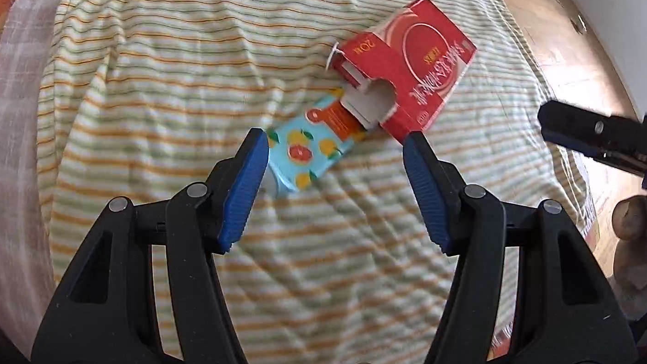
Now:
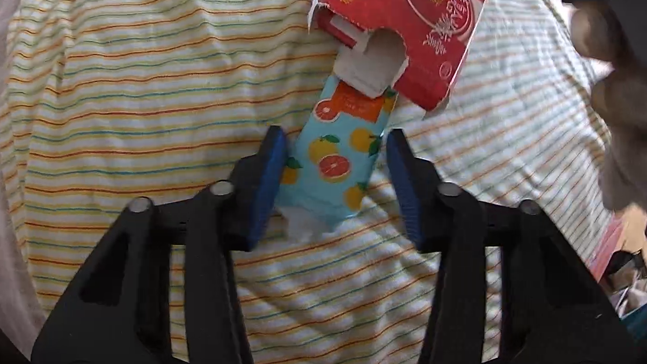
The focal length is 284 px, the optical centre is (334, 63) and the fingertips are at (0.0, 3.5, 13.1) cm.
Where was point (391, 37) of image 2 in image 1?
[386, 86]
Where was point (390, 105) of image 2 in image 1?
[362, 136]
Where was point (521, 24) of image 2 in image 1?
[502, 82]
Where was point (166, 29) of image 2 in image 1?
[211, 47]
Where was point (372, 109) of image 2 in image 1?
[347, 134]
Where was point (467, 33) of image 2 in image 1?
[447, 89]
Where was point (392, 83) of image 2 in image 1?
[382, 121]
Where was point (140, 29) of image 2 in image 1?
[188, 43]
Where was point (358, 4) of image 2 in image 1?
[366, 55]
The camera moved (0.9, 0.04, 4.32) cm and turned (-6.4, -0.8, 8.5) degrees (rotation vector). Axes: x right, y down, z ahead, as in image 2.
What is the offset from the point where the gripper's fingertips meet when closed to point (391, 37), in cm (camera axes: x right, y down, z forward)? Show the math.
Same point in image 1: (386, 86)
Lens distortion: small
Without the rotation = (386, 86) rotated by (6.4, 0.8, -8.5) degrees = (391, 46)
Shift in y = 46 - 37 = 9 px, too small to triangulate
Depth by eye ≈ 13.9 cm
Right of the camera = (x - centre x) * depth / focal length = (391 - 334) * 13.9 / 284 = 2.8 cm
Down from the camera = (y - centre y) * depth / focal length = (37 - 63) * 13.9 / 284 = -1.3 cm
From the fingertips = (right, down, depth) - fingertips = (2.8, -1.3, 13.9) - (0.0, 3.5, 13.1) = (2.8, -4.8, 0.8) cm
Between the fingers? no
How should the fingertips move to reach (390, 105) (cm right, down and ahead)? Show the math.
Same point in image 1: (362, 136)
Lens distortion: too large to triangulate
Depth by eye ≈ 12.9 cm
Right of the camera = (x - centre x) * depth / focal length = (390 - 334) * 12.9 / 284 = 2.5 cm
Down from the camera = (y - centre y) * depth / focal length = (105 - 63) * 12.9 / 284 = 1.9 cm
From the fingertips = (right, down, depth) - fingertips = (2.5, 1.9, 12.9) - (0.0, 3.5, 13.1) = (2.5, -1.6, -0.2) cm
Between the fingers? maybe
